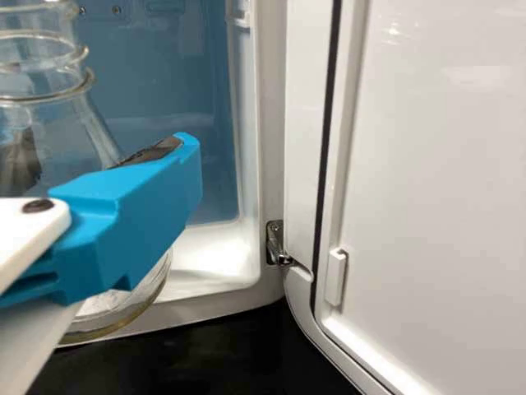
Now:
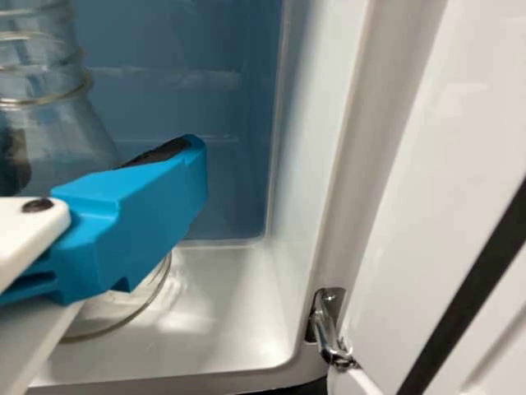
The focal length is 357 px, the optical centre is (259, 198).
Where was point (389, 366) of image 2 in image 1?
[306, 251]
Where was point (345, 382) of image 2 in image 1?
[290, 276]
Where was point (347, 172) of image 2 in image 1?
[267, 143]
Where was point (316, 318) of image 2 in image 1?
[270, 244]
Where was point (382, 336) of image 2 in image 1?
[300, 234]
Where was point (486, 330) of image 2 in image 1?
[332, 202]
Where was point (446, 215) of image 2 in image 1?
[308, 151]
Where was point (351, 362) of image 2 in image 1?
[291, 261]
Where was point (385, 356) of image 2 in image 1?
[304, 246]
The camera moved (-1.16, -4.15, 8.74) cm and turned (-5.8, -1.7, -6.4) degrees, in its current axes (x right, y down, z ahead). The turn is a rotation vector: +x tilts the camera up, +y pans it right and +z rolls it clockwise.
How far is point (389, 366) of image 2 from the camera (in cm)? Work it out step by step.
Match in image 1: (306, 251)
Lens distortion: small
With the camera's turn undone = (306, 251) rotated by (5.8, 1.7, 6.4) degrees = (312, 220)
Shift in y = 220 - 366 = -146 px
Pixels from centre = 220 - 198 = 22 px
Depth = (focal length * move down - pixels from centre * move ahead) / shift = (357 * (-4.15) - 22 * 8.74) / (-146) = (-1481.55 - 192.28) / (-146) = -1673.83 / (-146) = 11.5 cm
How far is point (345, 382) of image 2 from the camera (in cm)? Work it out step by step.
Match in image 1: (290, 276)
Lens distortion: small
With the camera's turn undone = (290, 276) rotated by (5.8, 1.7, 6.4) degrees = (293, 243)
Shift in y = 243 - 382 = -139 px
Pixels from centre = 243 - 198 = 45 px
Depth = (focal length * move down - pixels from centre * move ahead) / shift = (357 * (-4.15) - 45 * 8.74) / (-139) = (-1481.55 - 393.3) / (-139) = -1874.85 / (-139) = 13.5 cm
